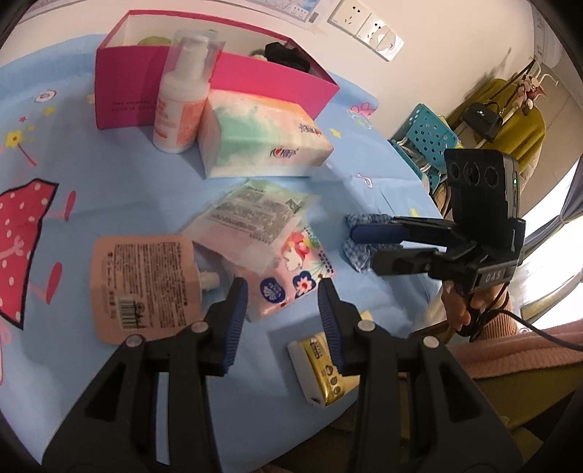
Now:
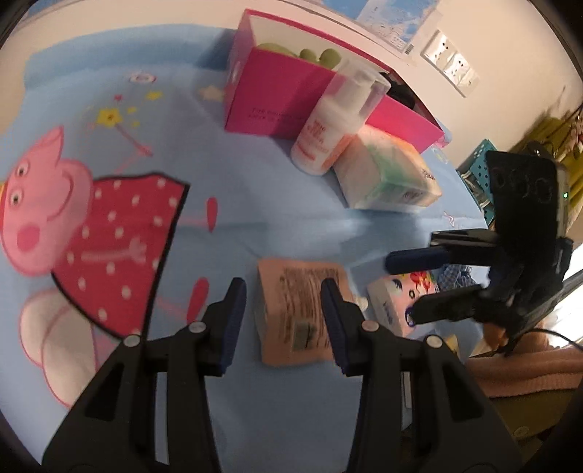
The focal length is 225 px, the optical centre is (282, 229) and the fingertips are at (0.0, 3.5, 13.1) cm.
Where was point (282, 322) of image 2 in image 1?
[104, 297]
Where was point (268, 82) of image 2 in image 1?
[118, 75]
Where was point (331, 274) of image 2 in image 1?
[171, 247]
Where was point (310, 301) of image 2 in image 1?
[135, 275]
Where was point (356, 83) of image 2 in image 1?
[185, 50]
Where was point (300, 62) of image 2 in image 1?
[143, 48]
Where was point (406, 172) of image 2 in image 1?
[268, 128]
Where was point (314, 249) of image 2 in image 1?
[158, 225]
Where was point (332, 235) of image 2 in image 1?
[181, 209]
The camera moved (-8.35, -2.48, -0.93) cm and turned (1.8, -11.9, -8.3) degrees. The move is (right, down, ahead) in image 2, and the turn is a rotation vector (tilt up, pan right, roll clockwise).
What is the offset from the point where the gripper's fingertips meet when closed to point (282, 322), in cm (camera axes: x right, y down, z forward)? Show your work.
Same point in image 1: (104, 297)
Lens distortion: too large to triangulate
Depth by eye ≈ 12.0 cm
Right of the camera ≈ 0.0 cm
Down from the camera ≈ 5.3 cm
Offset = (right, down, depth) - fingertips = (0.0, 5.3, 12.0) - (0.0, 3.5, 13.1) = (0.0, 1.8, -1.1) cm
Is that point where the fingertips would close? maybe
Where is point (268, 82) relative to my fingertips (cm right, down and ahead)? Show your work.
Same point in image 1: (118, 75)
Lens distortion: too large to triangulate
Depth by eye ≈ 15.9 cm
Right of the camera ≈ -1.2 cm
Down from the camera ≈ -12.4 cm
Offset = (right, down, depth) - fingertips = (-1.2, -12.4, 15.9) - (0.0, 3.5, 13.1) = (-1.2, -15.9, 2.8) cm
Is that point where the fingertips would close? no
